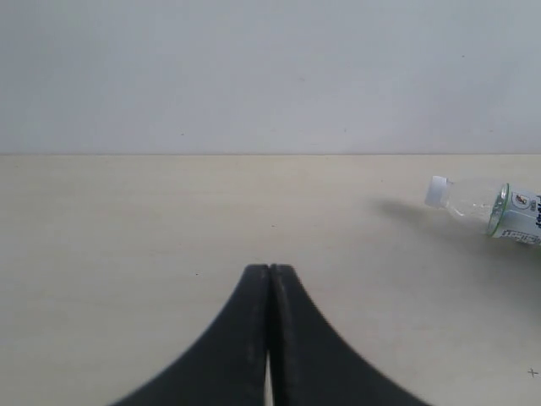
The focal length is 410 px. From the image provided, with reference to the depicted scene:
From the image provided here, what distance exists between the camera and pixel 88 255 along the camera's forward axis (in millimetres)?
452

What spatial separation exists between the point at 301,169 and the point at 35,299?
37.7 centimetres

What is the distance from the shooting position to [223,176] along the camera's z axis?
23.50 inches

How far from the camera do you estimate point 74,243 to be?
466mm

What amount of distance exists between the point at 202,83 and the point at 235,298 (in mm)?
513

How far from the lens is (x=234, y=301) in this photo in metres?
0.093

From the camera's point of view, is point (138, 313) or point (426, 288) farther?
point (426, 288)

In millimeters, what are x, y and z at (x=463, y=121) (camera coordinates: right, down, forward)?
(308, -100, 664)

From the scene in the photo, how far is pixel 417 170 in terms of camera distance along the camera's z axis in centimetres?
64.9

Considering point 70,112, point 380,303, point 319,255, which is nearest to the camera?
point 380,303

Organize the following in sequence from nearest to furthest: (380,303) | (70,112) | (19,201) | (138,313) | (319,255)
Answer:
1. (138,313)
2. (380,303)
3. (319,255)
4. (19,201)
5. (70,112)

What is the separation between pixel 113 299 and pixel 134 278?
3.1 centimetres

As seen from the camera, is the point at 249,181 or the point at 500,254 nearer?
the point at 500,254

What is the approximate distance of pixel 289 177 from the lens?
607 mm

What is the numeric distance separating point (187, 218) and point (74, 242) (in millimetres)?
126

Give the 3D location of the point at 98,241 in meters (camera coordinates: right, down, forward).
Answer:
(-0.191, 0.064, 0.470)

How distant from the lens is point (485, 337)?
402 mm

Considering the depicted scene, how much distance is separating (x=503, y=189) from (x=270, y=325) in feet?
1.622

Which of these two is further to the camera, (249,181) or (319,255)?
(249,181)

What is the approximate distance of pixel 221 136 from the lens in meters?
0.627

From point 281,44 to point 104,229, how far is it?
324mm

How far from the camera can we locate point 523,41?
0.594m

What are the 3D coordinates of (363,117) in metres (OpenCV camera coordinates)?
(0.144, -0.102, 0.638)
